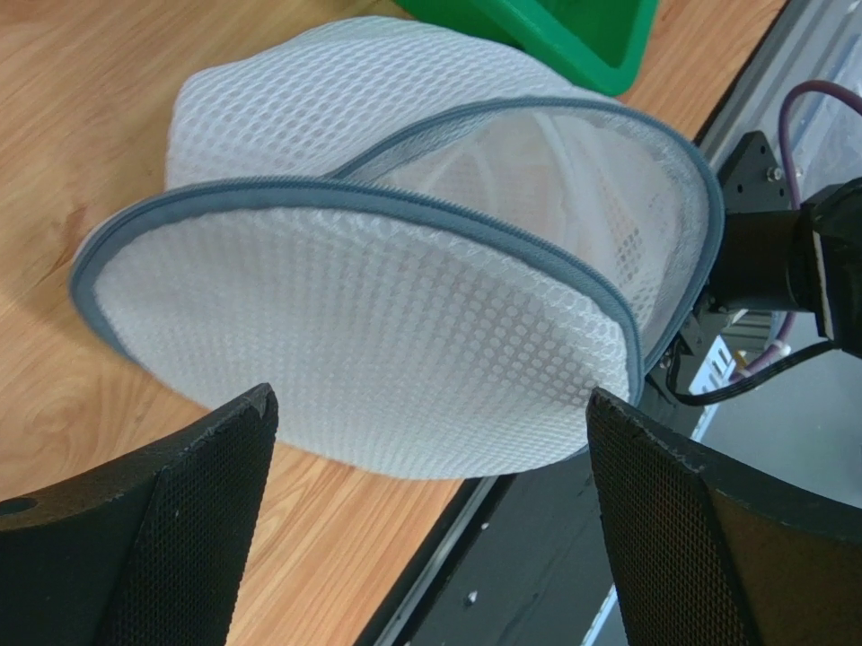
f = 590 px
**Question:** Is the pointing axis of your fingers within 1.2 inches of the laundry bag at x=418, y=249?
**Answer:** no

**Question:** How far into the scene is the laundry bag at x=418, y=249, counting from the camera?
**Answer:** 4.6 inches

